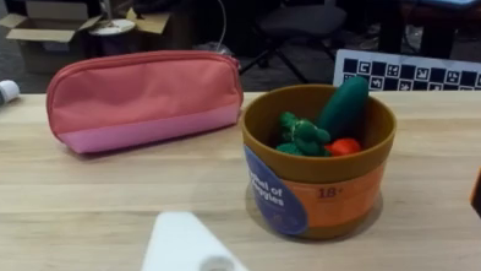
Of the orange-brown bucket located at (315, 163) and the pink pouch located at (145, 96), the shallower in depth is the orange-brown bucket.
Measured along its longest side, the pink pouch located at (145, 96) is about 23.3 cm.
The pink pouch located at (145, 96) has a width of 10.9 cm.
